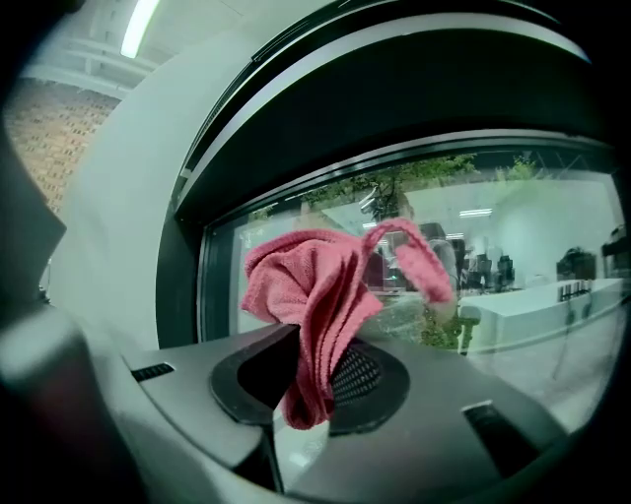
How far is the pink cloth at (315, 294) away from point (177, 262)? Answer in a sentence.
A straight line from the pink cloth at (315, 294) to point (177, 262) would be 13.9 inches long.

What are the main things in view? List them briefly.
pink cloth, gripper, window, ceiling light, brick wall, greenery

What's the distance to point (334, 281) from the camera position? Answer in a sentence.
The distance between the lens and point (334, 281) is 3.7 inches.

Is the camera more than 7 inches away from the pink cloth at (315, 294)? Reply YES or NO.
NO

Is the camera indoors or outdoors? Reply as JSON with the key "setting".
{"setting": "indoors"}

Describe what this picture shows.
A crumpled pink cloth is held up by a gripper in front of a dark-framed window, with greenery and a bright room visible in the glass.

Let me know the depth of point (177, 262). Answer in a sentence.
Along the camera's viewing axis, point (177, 262) is 10.5 inches out.

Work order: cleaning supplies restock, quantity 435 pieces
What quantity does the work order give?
435 pieces

